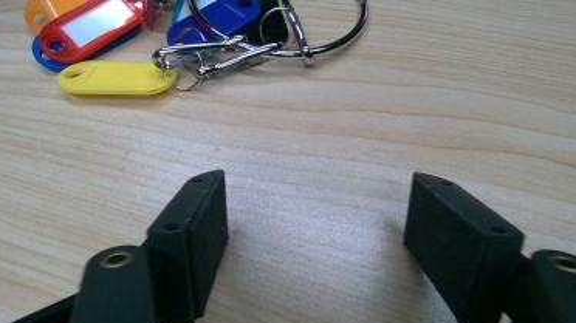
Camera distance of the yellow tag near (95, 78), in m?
0.135 metres.
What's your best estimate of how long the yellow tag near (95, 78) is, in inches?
1.9 inches.
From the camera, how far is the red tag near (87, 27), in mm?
144 millimetres.
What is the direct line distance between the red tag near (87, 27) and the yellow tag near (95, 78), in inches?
1.1 inches.
